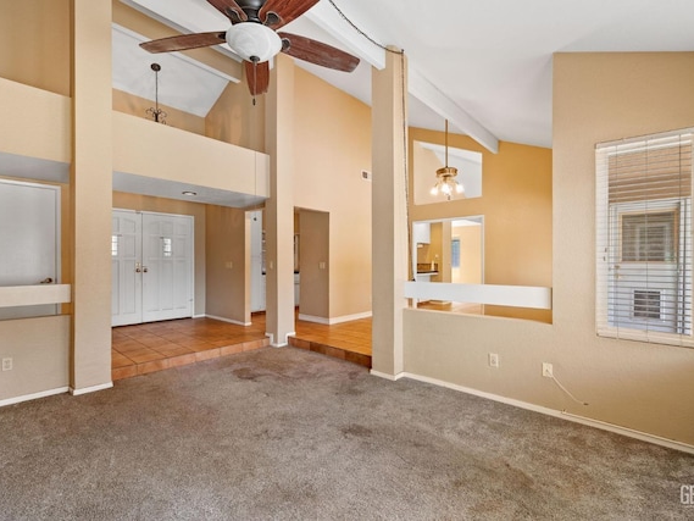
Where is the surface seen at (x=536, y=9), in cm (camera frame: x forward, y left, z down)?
(241, -124, -166)

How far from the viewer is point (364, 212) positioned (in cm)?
723

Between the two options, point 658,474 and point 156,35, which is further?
point 156,35

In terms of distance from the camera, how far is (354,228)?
23.0 ft

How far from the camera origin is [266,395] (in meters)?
3.42

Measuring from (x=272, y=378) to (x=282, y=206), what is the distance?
2.52m

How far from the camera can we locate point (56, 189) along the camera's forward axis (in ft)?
15.7

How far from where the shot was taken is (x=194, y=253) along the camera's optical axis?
704 cm

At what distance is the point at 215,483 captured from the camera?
2.07m

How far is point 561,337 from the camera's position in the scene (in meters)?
2.97

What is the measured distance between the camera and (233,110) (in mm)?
6275

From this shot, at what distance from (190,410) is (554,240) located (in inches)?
133

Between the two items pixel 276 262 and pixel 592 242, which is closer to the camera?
pixel 592 242

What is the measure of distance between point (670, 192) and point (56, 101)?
203 inches

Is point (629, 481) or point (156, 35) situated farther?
point (156, 35)

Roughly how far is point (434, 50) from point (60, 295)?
4278mm

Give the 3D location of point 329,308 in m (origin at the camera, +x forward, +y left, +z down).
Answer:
(6.43, 0.32, 0.85)

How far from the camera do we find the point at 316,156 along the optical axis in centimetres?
618

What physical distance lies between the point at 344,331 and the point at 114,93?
5395mm

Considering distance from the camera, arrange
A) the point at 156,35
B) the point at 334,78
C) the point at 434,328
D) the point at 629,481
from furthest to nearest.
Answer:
1. the point at 334,78
2. the point at 156,35
3. the point at 434,328
4. the point at 629,481

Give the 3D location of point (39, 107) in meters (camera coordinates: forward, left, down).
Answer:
(3.24, 2.84, -1.41)

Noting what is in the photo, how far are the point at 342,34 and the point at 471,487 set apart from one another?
11.9 feet

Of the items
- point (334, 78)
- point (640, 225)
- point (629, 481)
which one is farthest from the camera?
point (334, 78)
